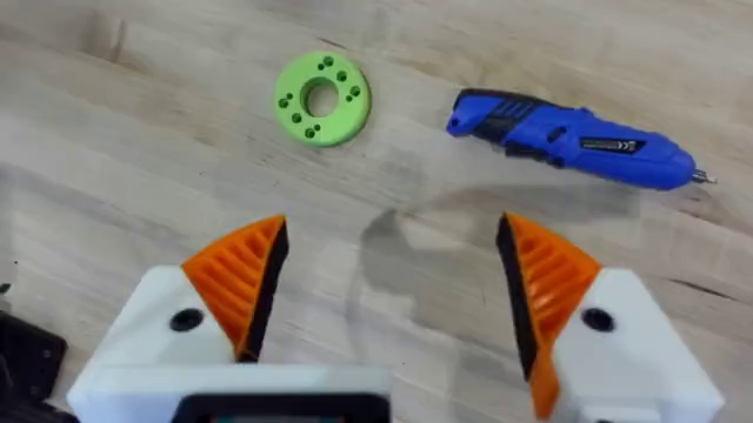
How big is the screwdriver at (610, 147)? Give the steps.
Actual span ~ 19.1 cm
Opposite edges: (454, 110), (696, 168)
Apparent span = sqrt((696 - 454)**2 + (168 - 110)**2) = 249 px
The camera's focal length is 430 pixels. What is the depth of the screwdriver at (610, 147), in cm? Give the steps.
Depth = focal length * actual span / apparent span = 430 * 19.1 / 249 = 33.0 cm
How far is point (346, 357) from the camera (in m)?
0.416
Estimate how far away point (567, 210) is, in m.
0.394
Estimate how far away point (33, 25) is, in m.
0.453
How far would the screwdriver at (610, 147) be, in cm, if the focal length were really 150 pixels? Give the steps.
Depth = focal length * actual span / apparent span = 150 * 19.1 / 249 = 11.5 cm
